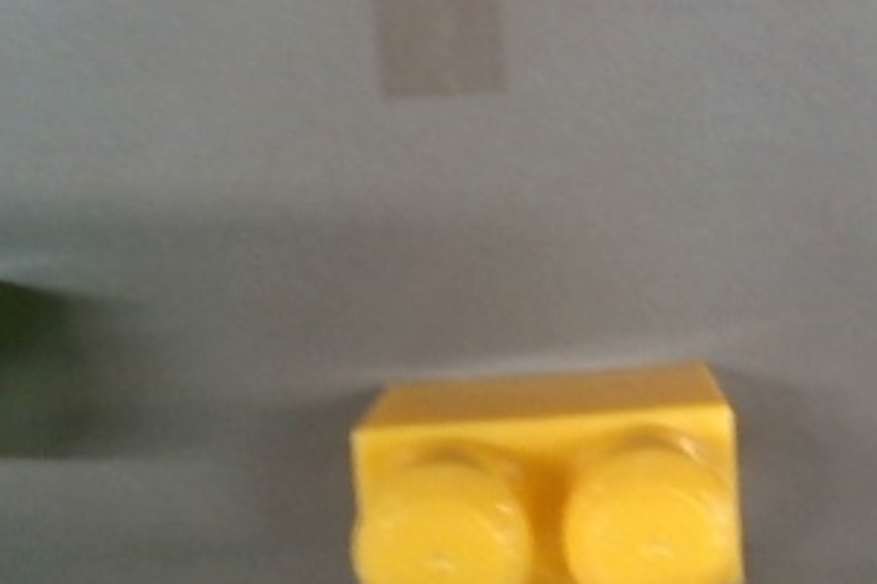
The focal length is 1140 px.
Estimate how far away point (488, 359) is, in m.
0.22
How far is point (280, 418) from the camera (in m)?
0.22
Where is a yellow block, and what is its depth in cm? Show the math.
Pixel: (535, 488)
Edges: (359, 515), (736, 488)
Size in the image = sqrt((736 - 359)^2 + (515 - 488)^2) = 378 px
Actual size: about 5.8 cm
Distance = focal length * actual size / size in the image = 1140 * 5.8 / 378 = 17.5 cm
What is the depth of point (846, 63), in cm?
21.8
